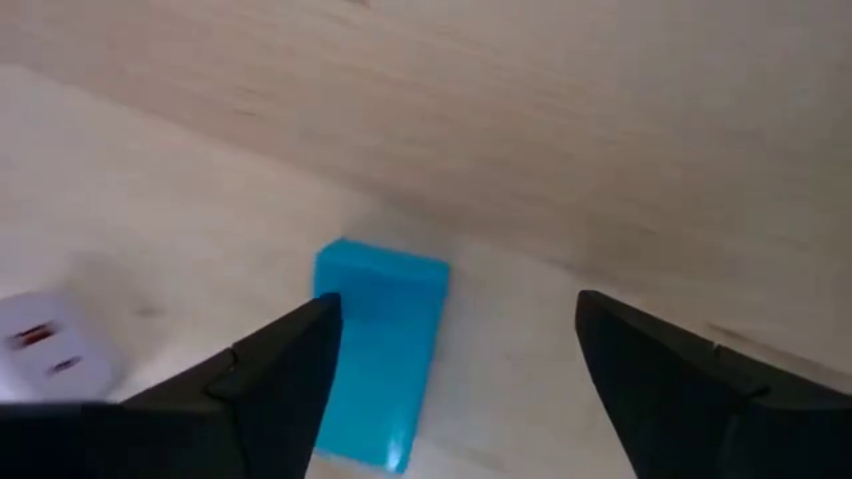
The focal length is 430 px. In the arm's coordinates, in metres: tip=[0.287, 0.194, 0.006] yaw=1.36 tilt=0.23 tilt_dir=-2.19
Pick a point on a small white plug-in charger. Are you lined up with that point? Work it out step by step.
Small white plug-in charger: pixel (39, 349)
Going straight down, the gripper lands at: (473, 290)
Error right in the picture ≈ -0.135 m
Error up in the picture ≈ -0.025 m
Picture right, in the arm's axes = (cos(yaw), sin(yaw)) = (cos(1.36), sin(1.36)) = (0.209, 0.978)
Picture up, in the arm's axes = (-sin(yaw), cos(yaw)) = (-0.978, 0.209)
Move = error right · picture right + error up · picture up = -0.135 · (0.209, 0.978) + (-0.025) · (-0.978, 0.209) = (-0.004, -0.137) m
Goal = tip + move = (0.287, 0.194) + (-0.004, -0.137) = (0.283, 0.057) m
Distance to move = √((-0.004)² + (-0.137)²) = 0.137 m
Lined up (within 0.02 m)? 0.137 ≥ 0.02, so no
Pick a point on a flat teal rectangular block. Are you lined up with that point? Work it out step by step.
Flat teal rectangular block: pixel (380, 353)
Going straight down, the gripper lands at: (473, 290)
Error right in the picture ≈ -0.022 m
Error up in the picture ≈ -0.013 m
Picture right, in the arm's axes = (cos(yaw), sin(yaw)) = (cos(1.36), sin(1.36)) = (0.209, 0.978)
Picture up, in the arm's axes = (-sin(yaw), cos(yaw)) = (-0.978, 0.209)
Move = error right · picture right + error up · picture up = -0.022 · (0.209, 0.978) + (-0.013) · (-0.978, 0.209) = (0.008, -0.024) m
Goal = tip + move = (0.287, 0.194) + (0.008, -0.024) = (0.295, 0.170) m
Distance to move = √(0.008² + (-0.024)²) = 0.025 m
Lined up (within 0.02 m)? 0.025 ≥ 0.02, so no
